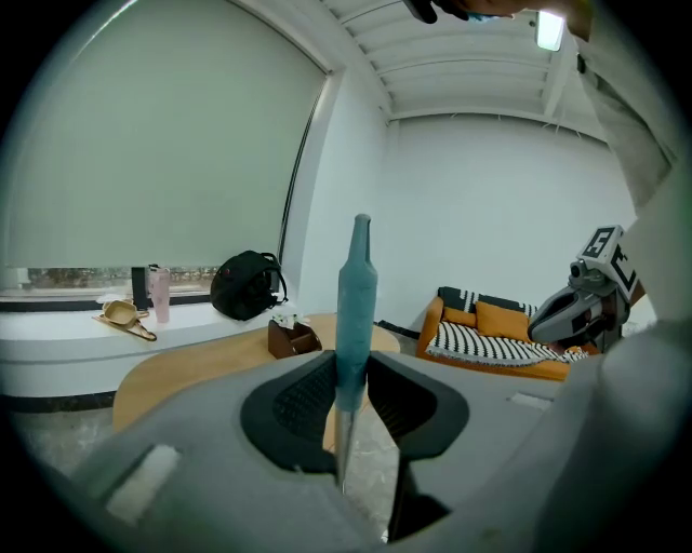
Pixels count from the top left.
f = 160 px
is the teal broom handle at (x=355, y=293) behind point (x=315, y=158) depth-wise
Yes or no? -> no
